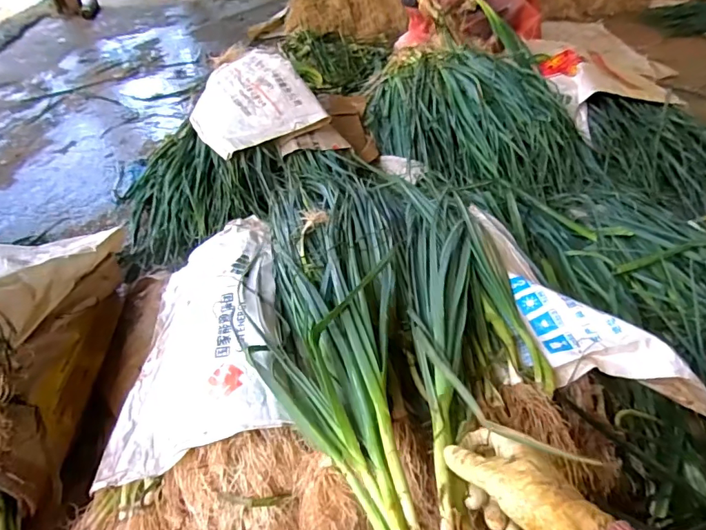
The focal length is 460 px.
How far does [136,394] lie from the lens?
26.80 inches

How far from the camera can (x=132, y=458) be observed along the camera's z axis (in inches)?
22.72

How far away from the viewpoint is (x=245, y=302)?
0.75 meters

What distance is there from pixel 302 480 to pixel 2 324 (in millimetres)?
492

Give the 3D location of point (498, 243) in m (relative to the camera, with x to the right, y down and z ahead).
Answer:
(0.261, -0.038, 0.825)

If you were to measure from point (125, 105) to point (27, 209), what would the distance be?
881mm

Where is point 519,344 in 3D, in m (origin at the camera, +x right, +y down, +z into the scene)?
(0.230, 0.110, 0.635)

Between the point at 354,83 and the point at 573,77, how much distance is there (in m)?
0.93

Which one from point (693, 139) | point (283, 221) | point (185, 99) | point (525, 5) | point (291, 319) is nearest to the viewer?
point (291, 319)

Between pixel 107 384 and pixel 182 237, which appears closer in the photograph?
pixel 107 384

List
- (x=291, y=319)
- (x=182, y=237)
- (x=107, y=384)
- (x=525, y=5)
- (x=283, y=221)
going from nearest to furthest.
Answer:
1. (x=291, y=319)
2. (x=107, y=384)
3. (x=283, y=221)
4. (x=182, y=237)
5. (x=525, y=5)

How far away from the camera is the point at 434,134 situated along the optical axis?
53.56 inches

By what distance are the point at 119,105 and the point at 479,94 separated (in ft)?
5.79

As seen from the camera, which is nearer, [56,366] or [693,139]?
[56,366]

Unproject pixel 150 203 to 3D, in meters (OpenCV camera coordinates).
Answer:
(-0.595, -0.181, 1.353)

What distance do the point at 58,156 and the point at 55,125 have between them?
36.3cm

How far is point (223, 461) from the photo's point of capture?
56.4cm

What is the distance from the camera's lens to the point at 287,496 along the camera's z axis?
0.56m

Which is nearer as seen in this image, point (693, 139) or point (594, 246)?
point (594, 246)

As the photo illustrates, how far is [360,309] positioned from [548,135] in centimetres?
94.4

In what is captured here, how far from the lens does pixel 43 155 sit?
1.91m

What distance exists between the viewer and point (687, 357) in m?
0.76

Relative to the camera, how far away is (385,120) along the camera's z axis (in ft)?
5.01
